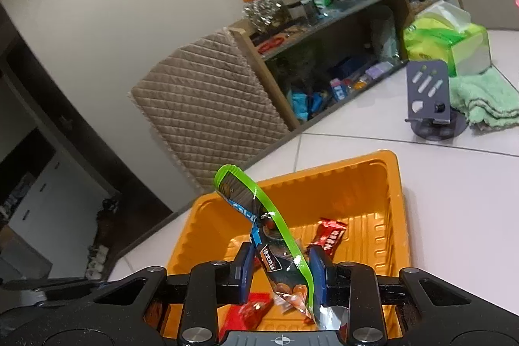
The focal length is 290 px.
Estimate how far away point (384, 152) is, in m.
0.283
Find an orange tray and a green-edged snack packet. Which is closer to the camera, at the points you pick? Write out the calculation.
Orange tray: at (359, 191), depth ~ 31.2 cm
Green-edged snack packet: at (285, 267), depth ~ 13.2 cm
Comparison: 13.2 < 31.2
Closer: green-edged snack packet
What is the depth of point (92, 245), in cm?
220.8
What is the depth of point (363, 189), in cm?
30.9
